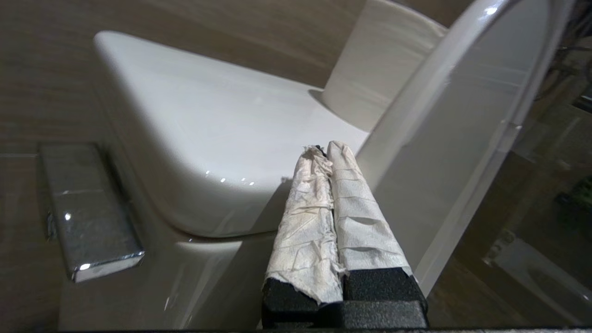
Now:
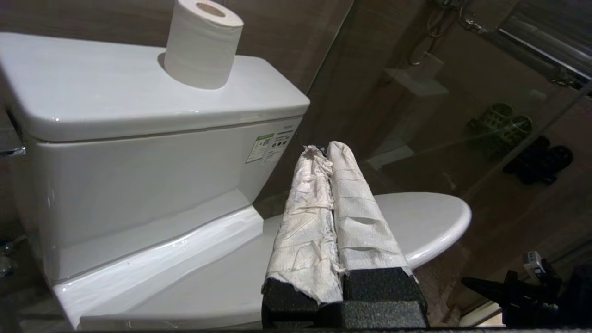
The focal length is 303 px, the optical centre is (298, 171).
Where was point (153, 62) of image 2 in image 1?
[309, 98]
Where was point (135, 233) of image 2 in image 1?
out of view
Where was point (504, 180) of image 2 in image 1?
out of view
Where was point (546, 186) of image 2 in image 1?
out of view
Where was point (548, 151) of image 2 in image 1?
out of view
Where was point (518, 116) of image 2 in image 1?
out of view
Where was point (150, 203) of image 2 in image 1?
out of view
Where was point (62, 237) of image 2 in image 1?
out of view
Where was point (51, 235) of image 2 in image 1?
out of view
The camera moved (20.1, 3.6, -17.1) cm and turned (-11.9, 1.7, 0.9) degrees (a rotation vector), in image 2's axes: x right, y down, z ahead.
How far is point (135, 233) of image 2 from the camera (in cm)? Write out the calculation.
In image 1: out of view, so can't triangulate
Depth ≈ 46.3 cm
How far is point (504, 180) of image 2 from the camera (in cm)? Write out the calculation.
In image 1: out of view, so can't triangulate
Depth ≈ 151.4 cm
